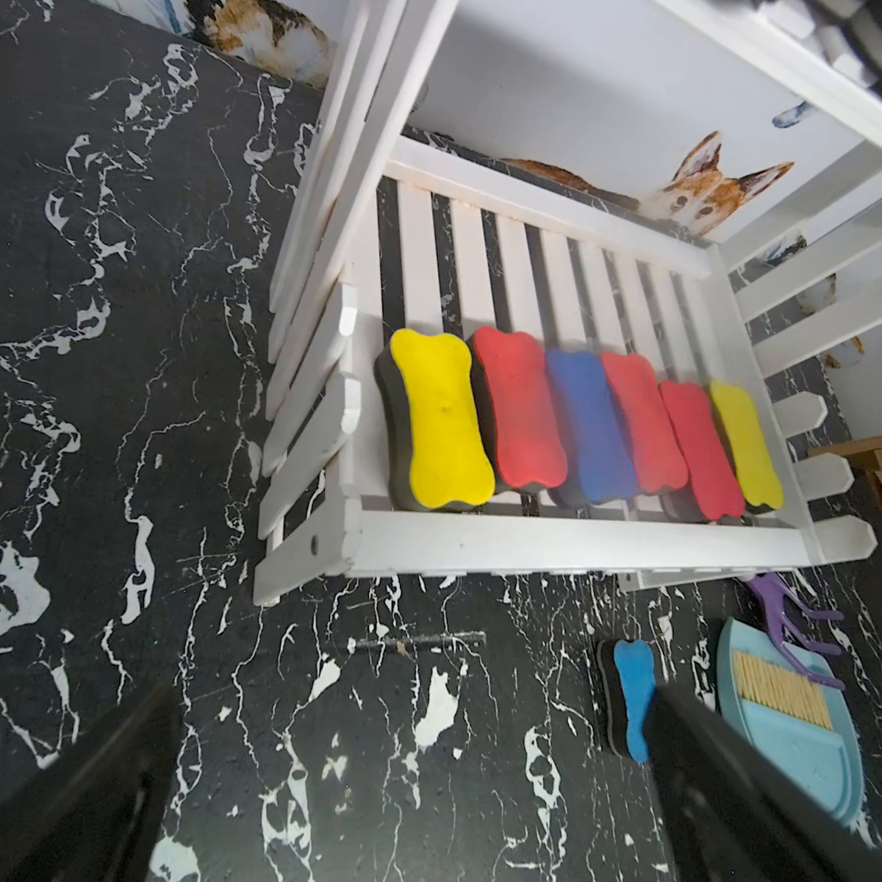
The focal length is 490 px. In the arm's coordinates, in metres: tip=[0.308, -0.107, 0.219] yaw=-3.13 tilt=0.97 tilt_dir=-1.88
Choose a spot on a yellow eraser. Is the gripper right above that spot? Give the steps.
Yellow eraser: at (761, 485)
Where the gripper would land: (250, 686)
Gap right in the picture ~ 0.237 m
Gap up in the picture ~ 0.094 m
Picture right, in the arm's axes = (cos(yaw), sin(yaw)) = (cos(-3.13), sin(-3.13)) = (-1.000, -0.012)
Picture up, in the arm's axes = (-sin(yaw), cos(yaw)) = (0.012, -1.000)
Move = gap right * picture right + gap up * picture up = 0.237 * (-1.000, -0.012) + 0.094 * (0.012, -1.000) = (-0.236, -0.097) m
Target = tip + move = (0.308, -0.107) + (-0.236, -0.097) = (0.072, -0.204) m
Distance to move = sqrt((-0.236)**2 + (-0.097)**2) = 0.255 m
Lined up (within 0.02 m)? 0.255 >= 0.02, so no
